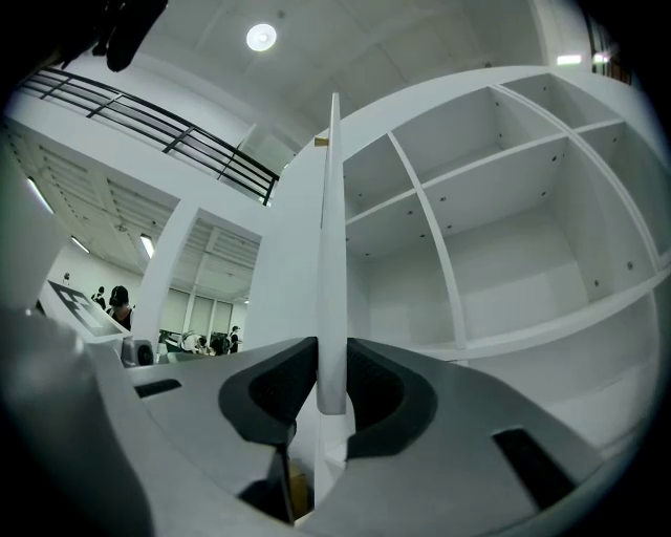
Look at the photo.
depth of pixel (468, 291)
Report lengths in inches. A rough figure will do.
approximately 14 inches
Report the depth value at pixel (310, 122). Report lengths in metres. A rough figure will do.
approximately 3.50 metres
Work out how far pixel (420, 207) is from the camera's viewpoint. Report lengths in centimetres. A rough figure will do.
approximately 34 centimetres
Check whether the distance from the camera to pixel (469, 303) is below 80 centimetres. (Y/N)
Y
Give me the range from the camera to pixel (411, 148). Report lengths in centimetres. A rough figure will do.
approximately 46 centimetres
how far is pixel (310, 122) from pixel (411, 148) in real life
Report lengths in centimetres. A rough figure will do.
approximately 476 centimetres
